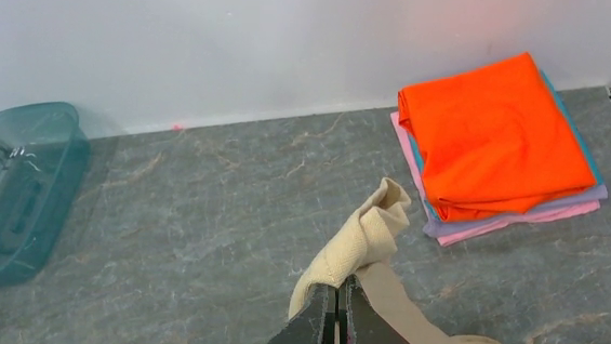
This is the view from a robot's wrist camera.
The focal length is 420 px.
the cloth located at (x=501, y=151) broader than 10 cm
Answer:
Yes.
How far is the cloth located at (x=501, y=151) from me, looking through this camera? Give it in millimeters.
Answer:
The camera is 546 mm from the cloth located at (x=501, y=151).
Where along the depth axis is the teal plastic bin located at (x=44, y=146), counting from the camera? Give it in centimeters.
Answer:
Maybe 82.1 cm.
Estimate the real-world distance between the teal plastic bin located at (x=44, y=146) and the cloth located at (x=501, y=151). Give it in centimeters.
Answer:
It comes to 84.0 cm.
